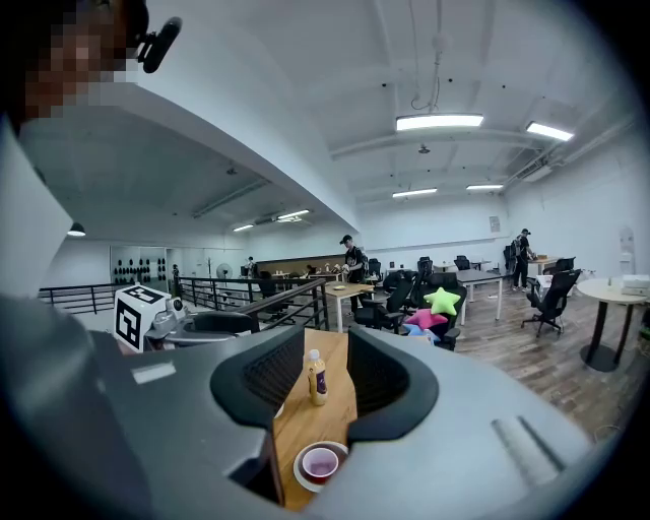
Q1. What's the camera depth reading for the spot at pixel (x=372, y=114)? A rough figure will do.
A1. 7 ft

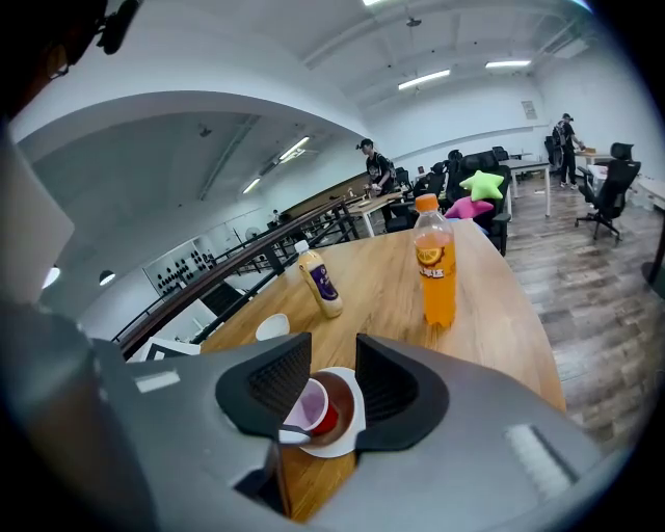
Q2. What's the camera depth reading for the spot at pixel (x=450, y=147)? A rough figure will do.
A2. 11 ft

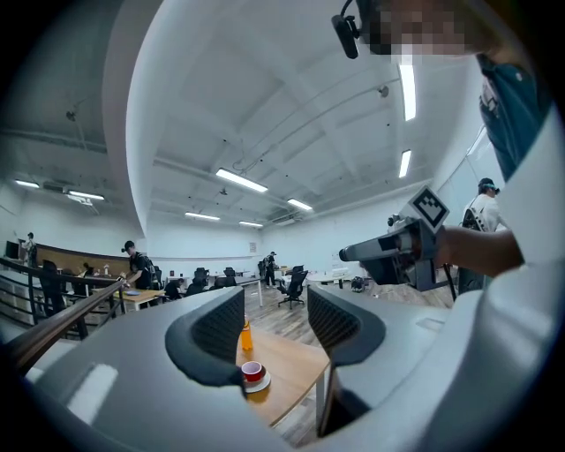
Q3. What's the camera depth reading for the spot at pixel (x=341, y=200)? A rough figure will do.
A3. 17 ft

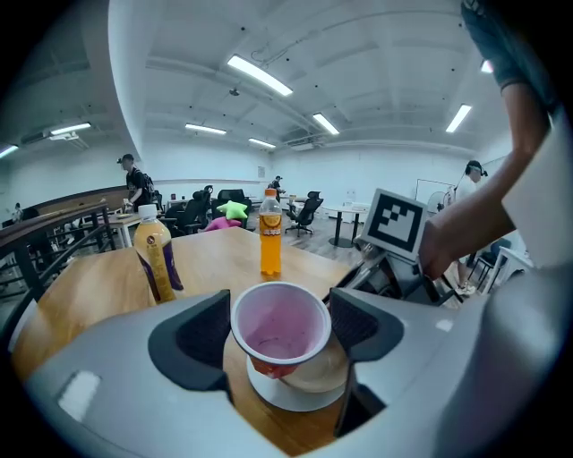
Q4. What's the camera depth reading for the spot at pixel (x=349, y=232)? A rough figure will do.
A4. 12 ft

